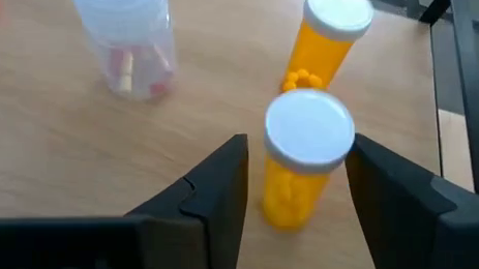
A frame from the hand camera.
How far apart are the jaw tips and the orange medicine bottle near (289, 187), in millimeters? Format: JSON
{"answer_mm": 14}

